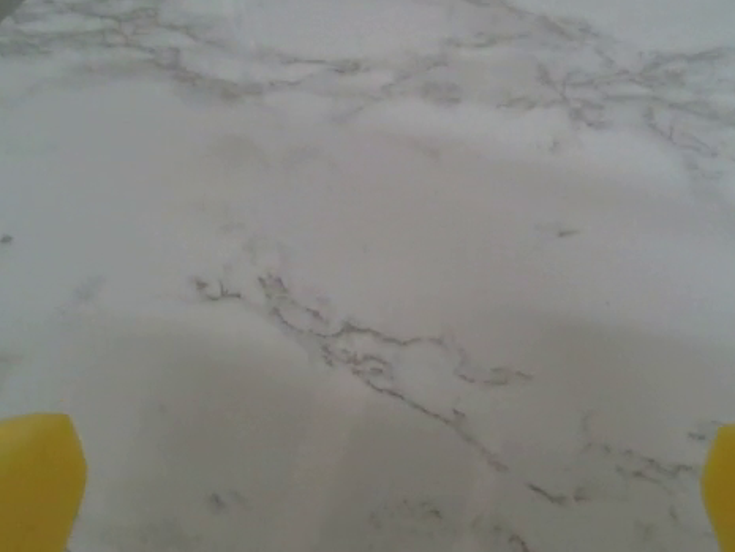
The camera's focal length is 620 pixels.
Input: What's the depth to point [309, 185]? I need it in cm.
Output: Its depth is about 20.0cm.
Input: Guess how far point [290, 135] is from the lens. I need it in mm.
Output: Roughly 214mm from the viewpoint.
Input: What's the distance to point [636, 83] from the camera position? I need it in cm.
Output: It's 22.2cm away.
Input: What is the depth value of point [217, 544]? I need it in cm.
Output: Roughly 14.1cm from the viewpoint.
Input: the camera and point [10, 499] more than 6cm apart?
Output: Yep.
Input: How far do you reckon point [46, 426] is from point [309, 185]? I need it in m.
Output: Looks like 0.125m.
